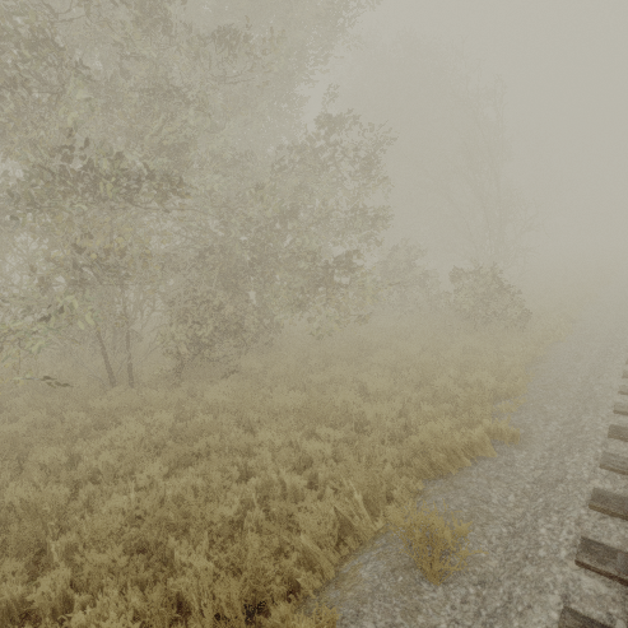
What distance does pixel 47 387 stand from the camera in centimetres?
982

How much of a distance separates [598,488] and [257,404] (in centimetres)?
532

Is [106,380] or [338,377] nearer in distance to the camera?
[338,377]

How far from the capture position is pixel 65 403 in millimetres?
8977

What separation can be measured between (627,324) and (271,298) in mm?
10538

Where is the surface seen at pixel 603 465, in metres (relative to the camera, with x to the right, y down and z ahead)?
(3.59, 1.89, 5.57)

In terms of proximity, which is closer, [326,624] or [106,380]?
[326,624]

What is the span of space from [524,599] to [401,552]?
39.5 inches

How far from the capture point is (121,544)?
460 cm

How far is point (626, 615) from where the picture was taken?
3.58 meters

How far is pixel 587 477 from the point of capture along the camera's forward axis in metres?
5.41

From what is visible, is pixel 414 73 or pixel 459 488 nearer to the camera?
pixel 459 488

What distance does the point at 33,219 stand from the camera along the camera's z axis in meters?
6.70

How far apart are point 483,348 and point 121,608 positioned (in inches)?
411

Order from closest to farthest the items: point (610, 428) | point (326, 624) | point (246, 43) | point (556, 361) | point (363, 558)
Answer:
point (326, 624), point (363, 558), point (610, 428), point (246, 43), point (556, 361)

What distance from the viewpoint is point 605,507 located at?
15.6 ft

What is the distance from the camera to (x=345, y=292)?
37.0 feet

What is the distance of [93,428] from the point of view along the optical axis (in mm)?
8081

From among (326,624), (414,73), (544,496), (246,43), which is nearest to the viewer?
(326,624)

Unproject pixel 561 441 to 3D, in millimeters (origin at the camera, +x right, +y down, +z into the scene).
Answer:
(3619, 1872, 6500)

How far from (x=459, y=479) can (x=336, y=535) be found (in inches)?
73.0

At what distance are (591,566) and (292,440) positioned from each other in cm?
421
